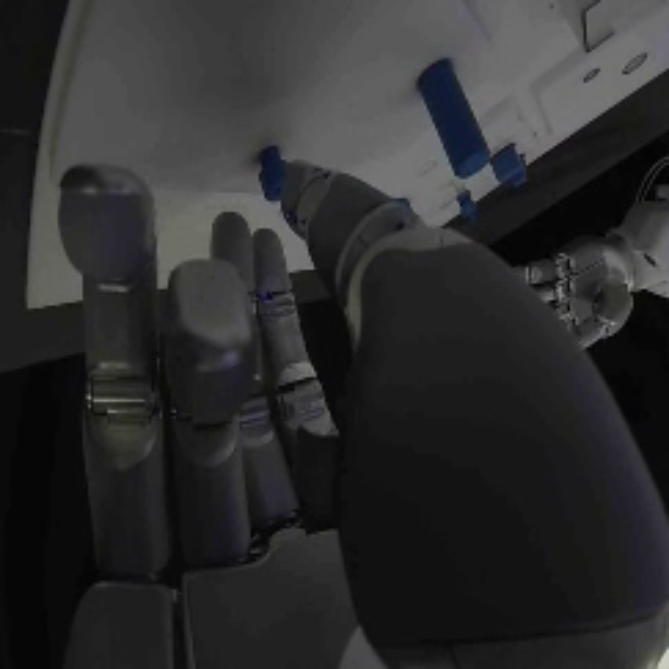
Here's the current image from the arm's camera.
### depth of the spot at pixel (645, 26)
It's roughly 14.2 cm from the lens.

### What distance separates the peg seen at (271, 174) from the camera? It may not be in the frame, in which case answer "not visible".
That's 12.9 cm.

